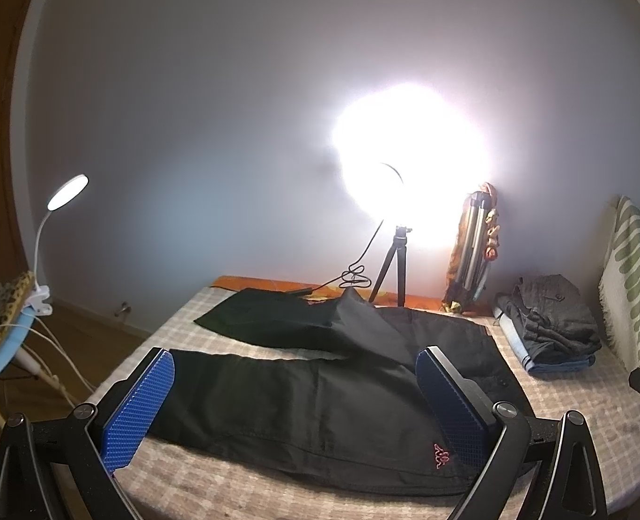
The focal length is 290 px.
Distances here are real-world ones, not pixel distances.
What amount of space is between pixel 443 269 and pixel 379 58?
1.700 ft

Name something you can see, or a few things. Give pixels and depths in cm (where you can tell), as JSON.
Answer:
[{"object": "checked bed cover", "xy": [217, 493], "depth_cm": 21.8}, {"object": "clip lamp", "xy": [40, 296]}]

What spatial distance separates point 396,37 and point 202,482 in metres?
0.843

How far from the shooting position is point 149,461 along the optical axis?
0.238 metres

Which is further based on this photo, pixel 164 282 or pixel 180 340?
pixel 164 282

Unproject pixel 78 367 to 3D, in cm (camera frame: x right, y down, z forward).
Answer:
(-90.2, 41.0, 74.3)

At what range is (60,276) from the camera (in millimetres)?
986

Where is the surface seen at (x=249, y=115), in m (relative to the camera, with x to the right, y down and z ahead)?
(-0.163, -0.348, 0.614)

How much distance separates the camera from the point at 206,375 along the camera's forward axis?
0.393 m

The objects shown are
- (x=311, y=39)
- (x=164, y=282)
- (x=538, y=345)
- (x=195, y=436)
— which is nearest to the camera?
(x=195, y=436)

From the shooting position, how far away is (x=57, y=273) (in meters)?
0.986

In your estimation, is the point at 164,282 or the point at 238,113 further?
the point at 164,282

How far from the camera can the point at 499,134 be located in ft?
1.693

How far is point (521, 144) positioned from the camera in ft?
1.655

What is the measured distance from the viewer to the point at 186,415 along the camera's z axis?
316 millimetres

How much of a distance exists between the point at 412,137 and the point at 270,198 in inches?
14.30

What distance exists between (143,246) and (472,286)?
3.122 ft

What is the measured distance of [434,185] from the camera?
1.958 ft
